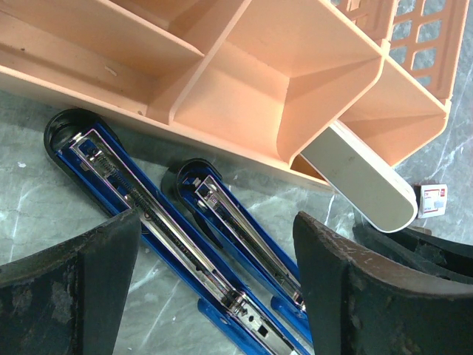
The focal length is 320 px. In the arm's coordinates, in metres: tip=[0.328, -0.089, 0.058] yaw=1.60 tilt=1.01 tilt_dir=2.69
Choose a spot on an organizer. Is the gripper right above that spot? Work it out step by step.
Organizer: pixel (228, 75)
Spot straight below the gripper: (180, 208)
Offset right in the picture ≈ 0.023 m
Offset up in the picture ≈ 0.074 m
Picture right, in the arm's axes = (cos(yaw), sin(yaw)) = (cos(1.60), sin(1.60)) = (-0.029, 1.000)
Picture up, in the arm's axes = (-sin(yaw), cos(yaw)) = (-1.000, -0.029)
Move = offset right × picture right + offset up × picture up = 0.023 × (-0.029, 1.000) + 0.074 × (-1.000, -0.029) = (-0.075, 0.021) m
Goal = tip + move = (0.328, -0.089) + (-0.075, 0.021) = (0.253, -0.068) m
Length of the move = √((-0.075)² + 0.021²) = 0.078 m
Lined up (within 0.02 m)? 0.078 ≥ 0.02, so no
